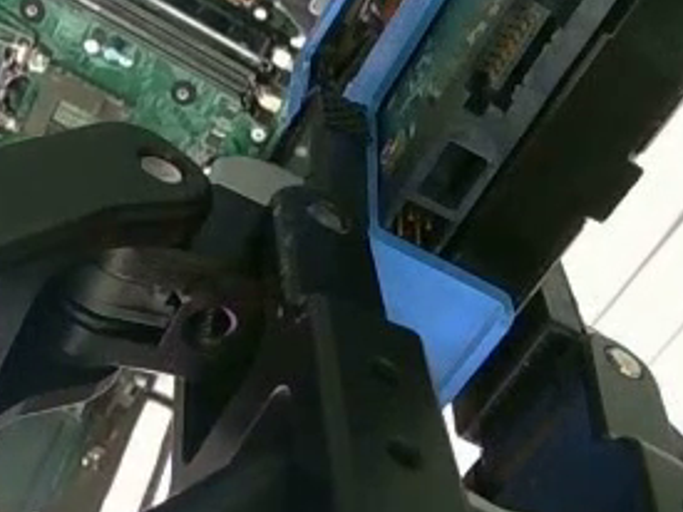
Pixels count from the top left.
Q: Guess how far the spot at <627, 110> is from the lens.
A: 11.8 cm
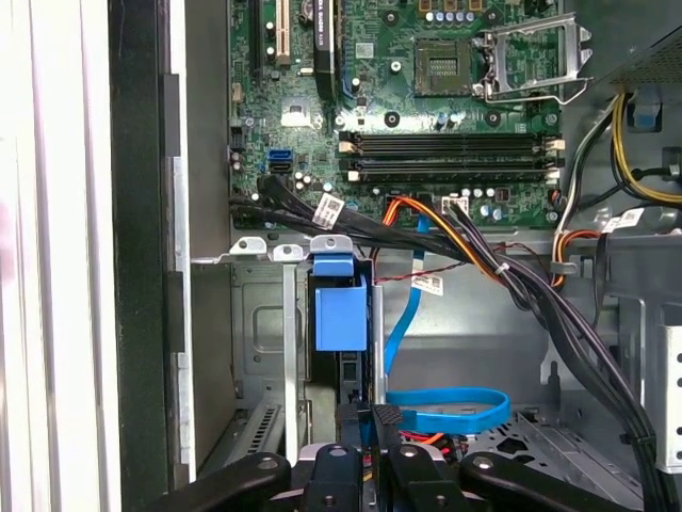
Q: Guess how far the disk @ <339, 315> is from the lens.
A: 17.6 cm
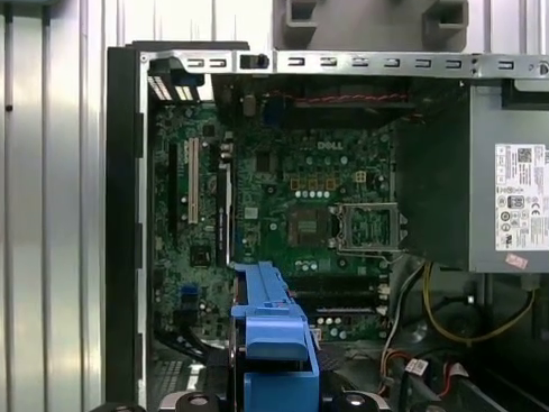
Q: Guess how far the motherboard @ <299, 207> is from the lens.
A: 46.6 cm
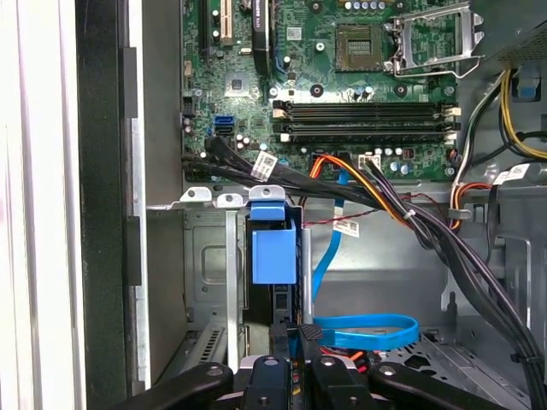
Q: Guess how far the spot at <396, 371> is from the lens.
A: 10.9 cm
